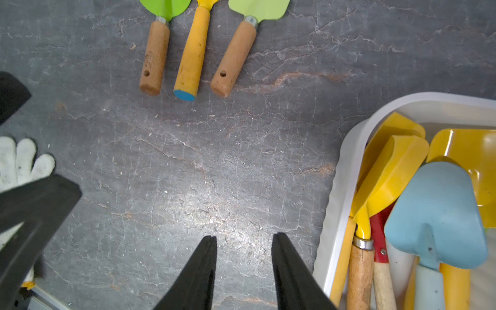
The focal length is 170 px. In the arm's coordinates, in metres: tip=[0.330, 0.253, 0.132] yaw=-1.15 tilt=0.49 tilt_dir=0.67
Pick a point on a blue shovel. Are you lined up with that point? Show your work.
Blue shovel: pixel (433, 228)
Going straight down, the gripper lands at: (257, 194)
Gap right in the image ≈ 0.177 m
Gap up in the image ≈ -0.021 m
Image right, in the arm's axes = (cos(yaw), sin(yaw)) = (cos(-1.15), sin(-1.15)) = (0.408, -0.913)
Image up, in the arm's axes = (-sin(yaw), cos(yaw)) = (0.913, 0.408)
Move = gap right · image right + gap up · image up = 0.177 · (0.408, -0.913) + (-0.021) · (0.913, 0.408) = (0.053, -0.170) m
Goal = tip + move = (0.330, 0.253) + (0.053, -0.170) = (0.383, 0.083) m
Length of the move = √(0.053² + (-0.170)²) = 0.178 m
Lined up (within 0.02 m)? 0.178 ≥ 0.02, so no
